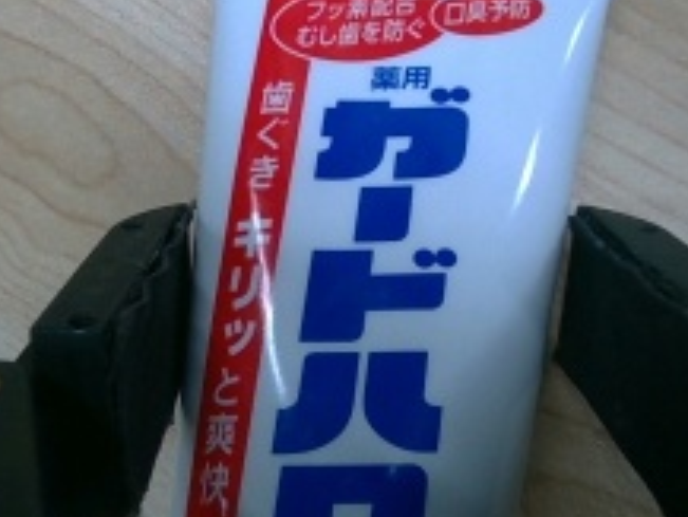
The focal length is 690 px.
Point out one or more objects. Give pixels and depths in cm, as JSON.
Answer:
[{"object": "white toothpaste tube", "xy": [394, 290], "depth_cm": 8.9}]

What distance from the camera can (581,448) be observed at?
4.37 inches

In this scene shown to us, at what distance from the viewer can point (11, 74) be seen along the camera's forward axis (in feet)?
0.375

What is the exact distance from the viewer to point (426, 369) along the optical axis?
87 millimetres

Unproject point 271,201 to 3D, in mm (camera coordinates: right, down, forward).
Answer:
(-10, -8, 91)

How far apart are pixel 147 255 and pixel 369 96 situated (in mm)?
38

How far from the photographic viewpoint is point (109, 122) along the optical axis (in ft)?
0.373

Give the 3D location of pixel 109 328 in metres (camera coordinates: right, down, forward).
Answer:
(-0.023, 0.007, 0.066)

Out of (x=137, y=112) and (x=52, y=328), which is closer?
(x=52, y=328)

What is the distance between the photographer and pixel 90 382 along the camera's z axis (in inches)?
2.59

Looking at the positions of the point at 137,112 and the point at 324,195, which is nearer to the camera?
the point at 324,195

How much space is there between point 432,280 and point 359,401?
0.018 meters

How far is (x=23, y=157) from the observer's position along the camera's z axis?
11.5cm

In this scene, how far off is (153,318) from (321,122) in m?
0.036

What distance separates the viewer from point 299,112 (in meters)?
0.094

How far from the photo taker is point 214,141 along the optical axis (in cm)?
9.5

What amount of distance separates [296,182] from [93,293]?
0.032m

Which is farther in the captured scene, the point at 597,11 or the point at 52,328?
the point at 597,11
